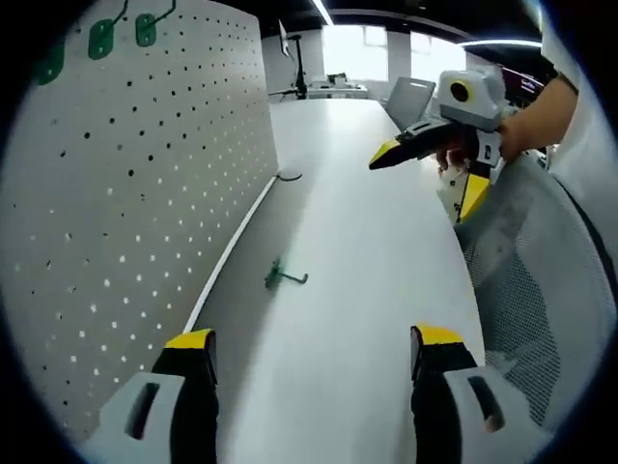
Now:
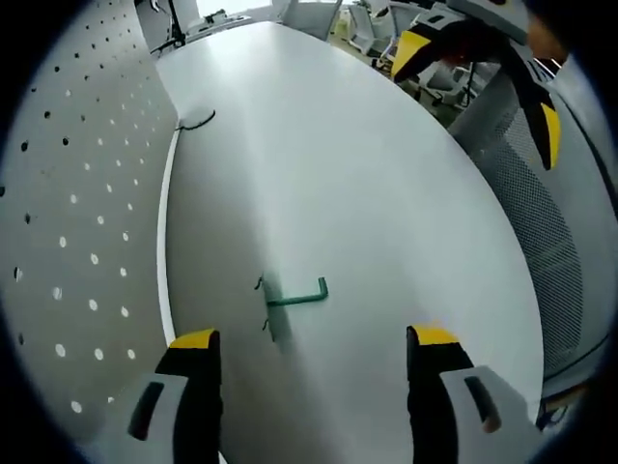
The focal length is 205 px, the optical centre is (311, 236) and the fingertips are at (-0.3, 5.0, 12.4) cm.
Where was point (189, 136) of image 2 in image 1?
[280, 185]
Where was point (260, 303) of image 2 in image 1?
[271, 269]
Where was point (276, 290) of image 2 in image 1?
[282, 268]
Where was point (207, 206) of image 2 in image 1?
[271, 225]
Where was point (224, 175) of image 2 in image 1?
[288, 215]
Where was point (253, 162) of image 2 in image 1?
[307, 214]
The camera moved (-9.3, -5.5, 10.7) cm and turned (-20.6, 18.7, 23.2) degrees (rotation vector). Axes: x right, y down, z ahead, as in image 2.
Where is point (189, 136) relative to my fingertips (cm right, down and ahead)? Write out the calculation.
In image 1: (280, 185)
Lens distortion: too large to triangulate
Depth ≈ 20.6 cm
Right of the camera ≈ -15.6 cm
Down from the camera ≈ -12.7 cm
Offset = (right, down, depth) − fingertips = (-15.6, -12.7, 20.6) − (-0.3, 5.0, 12.4) = (-15.3, -17.7, 8.2) cm
Between the fingers? no
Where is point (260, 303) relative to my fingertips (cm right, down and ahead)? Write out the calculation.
In image 1: (271, 269)
Lens distortion: small
Corrected for the turn = (271, 269) rotated by (20.6, -18.7, -23.2) degrees = (199, 225)
Parallax in y = 225 − 303 = -78 px
Pixels from centre = 225 − 236 = -11 px
Depth = (focal length × move down − pixels from centre × move ahead) / parallax = (205 × (-5.5) − (-11) × 10.7) / (-78) = (-1127.5 − (-117.7)) / (-78) = -1009.8 / (-78) = 12.9 cm
Right of the camera ≈ -3.4 cm
Down from the camera ≈ 4.5 cm
Offset = (right, down, depth) − fingertips = (-3.4, 4.5, 12.9) − (-0.3, 5.0, 12.4) = (-3.1, -0.5, 0.5) cm
Between the fingers? maybe
